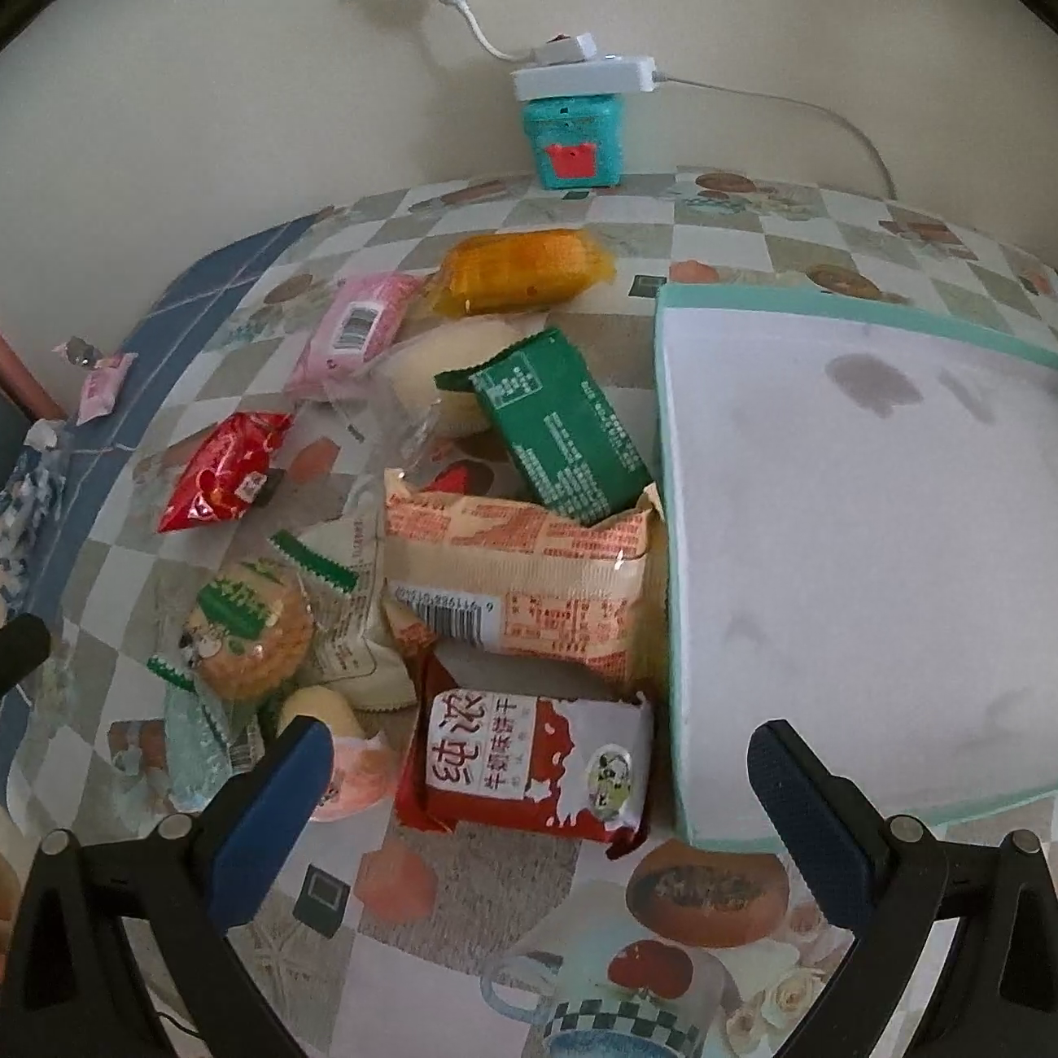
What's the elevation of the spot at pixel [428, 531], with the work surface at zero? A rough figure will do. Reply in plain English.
It's 4 cm up.
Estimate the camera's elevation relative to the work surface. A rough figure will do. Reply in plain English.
The camera is at 16 cm.
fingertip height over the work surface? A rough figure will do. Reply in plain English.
I'd estimate 3 cm.
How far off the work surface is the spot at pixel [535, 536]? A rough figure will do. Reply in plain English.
It's 4 cm up.
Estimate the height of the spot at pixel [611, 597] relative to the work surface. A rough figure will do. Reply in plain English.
It's 4 cm up.
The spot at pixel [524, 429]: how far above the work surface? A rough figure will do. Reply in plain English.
It's 4 cm up.
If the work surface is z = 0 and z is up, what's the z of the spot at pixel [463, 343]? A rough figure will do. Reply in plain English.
It's 4 cm up.
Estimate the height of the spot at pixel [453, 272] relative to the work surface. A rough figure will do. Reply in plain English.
Its height is 3 cm.
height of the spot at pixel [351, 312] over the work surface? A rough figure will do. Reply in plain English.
Its height is 3 cm.
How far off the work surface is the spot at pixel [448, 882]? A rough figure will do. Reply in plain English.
It's 0 cm up.
